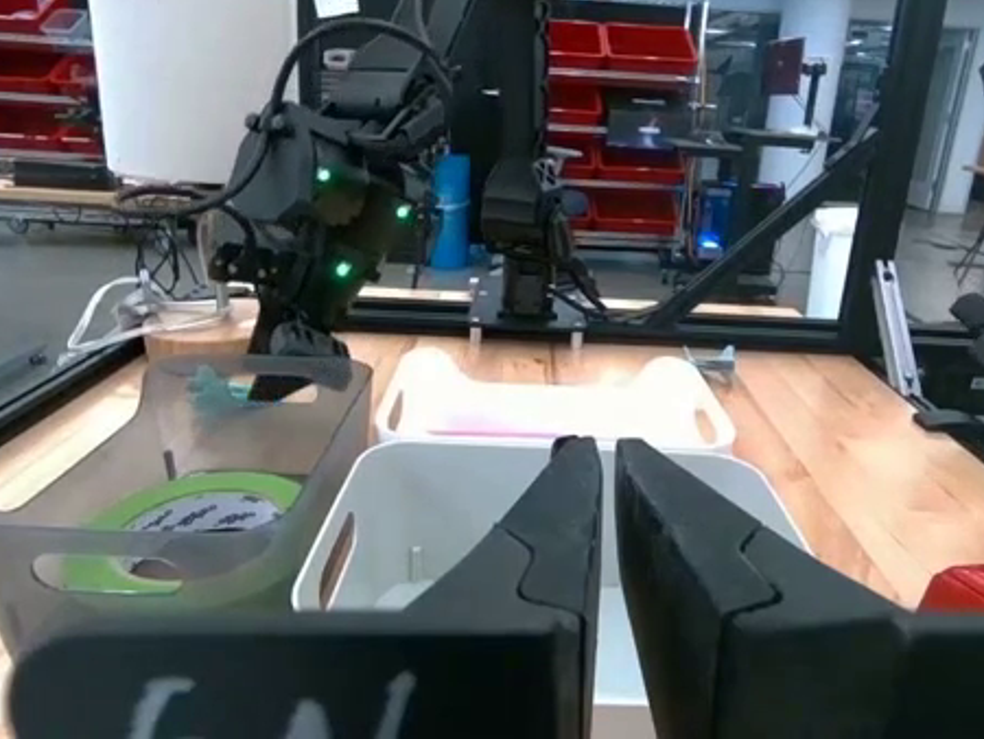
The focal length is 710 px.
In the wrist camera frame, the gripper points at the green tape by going down.
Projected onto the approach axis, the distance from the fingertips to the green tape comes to 14 cm.
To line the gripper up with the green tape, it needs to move 19 cm left.
